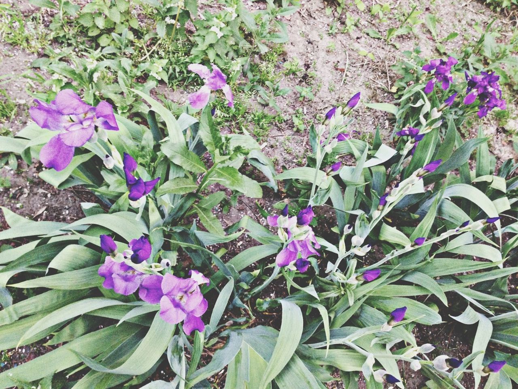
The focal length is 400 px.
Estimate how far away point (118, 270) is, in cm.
52.7
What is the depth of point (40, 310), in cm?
61.7
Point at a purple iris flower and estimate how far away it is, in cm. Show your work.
Position in the image: (69, 125)
Endpoints: (39, 153), (105, 101)
Size in the image = √((105 - 39)² + (153 - 101)²) = 84 px
Physical size ≈ 11.0 cm
Distance = focal length · physical size / size in the image = 400 · 11.0 / 84 = 52.4 cm
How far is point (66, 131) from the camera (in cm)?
52.5
